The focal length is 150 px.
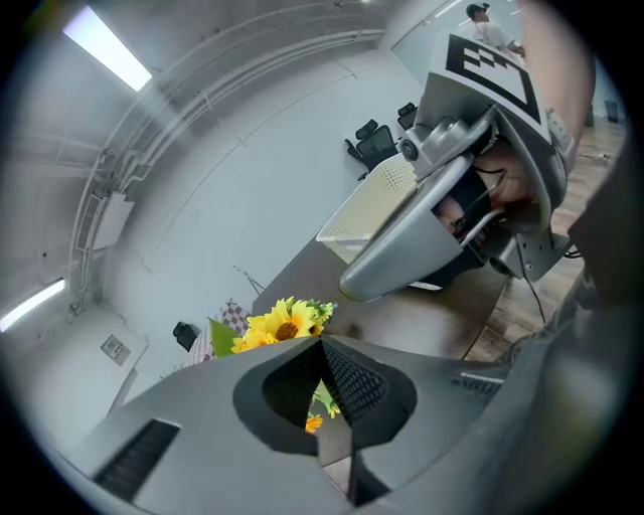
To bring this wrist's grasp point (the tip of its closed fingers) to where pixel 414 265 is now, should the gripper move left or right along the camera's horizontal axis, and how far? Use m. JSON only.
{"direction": "right", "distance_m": 0.041}

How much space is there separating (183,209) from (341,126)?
8.981 feet

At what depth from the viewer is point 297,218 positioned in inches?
88.58

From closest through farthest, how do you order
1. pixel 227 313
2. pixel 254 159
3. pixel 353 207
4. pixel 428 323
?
pixel 428 323 → pixel 353 207 → pixel 227 313 → pixel 254 159

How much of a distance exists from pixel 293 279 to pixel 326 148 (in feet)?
7.436

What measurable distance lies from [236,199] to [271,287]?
5.788 ft

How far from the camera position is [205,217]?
6.028 feet

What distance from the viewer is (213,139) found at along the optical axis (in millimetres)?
1545

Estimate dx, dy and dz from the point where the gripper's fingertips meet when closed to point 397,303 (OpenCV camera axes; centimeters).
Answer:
(14.1, 3.7, 16.3)

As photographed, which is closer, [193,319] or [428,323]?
[428,323]

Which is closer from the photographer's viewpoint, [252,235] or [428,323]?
[428,323]

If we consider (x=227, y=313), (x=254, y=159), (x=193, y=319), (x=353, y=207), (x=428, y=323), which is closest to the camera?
(x=428, y=323)

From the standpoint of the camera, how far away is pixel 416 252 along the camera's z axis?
0.072 meters

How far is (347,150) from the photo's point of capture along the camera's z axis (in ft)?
6.855

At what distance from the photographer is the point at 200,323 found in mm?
2197

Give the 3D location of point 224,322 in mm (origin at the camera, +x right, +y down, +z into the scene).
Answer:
(-883, 595, 1186)

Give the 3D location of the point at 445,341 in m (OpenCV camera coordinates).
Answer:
(0.184, 0.126, 0.173)

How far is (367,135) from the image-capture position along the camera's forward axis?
166.9 cm

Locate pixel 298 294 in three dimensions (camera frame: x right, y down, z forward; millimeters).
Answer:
(-88, 138, 554)

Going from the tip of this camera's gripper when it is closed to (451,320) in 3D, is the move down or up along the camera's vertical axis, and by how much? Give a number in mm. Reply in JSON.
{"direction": "down", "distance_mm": 45}

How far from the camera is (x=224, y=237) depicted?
2.003 m

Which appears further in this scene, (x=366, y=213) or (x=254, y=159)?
(x=254, y=159)

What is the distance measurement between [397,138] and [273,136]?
7.543ft

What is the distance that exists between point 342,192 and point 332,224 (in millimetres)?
2214

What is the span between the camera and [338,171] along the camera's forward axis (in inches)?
87.06

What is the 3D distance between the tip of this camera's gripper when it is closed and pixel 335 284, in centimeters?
33.9

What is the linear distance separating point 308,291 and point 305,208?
1932mm
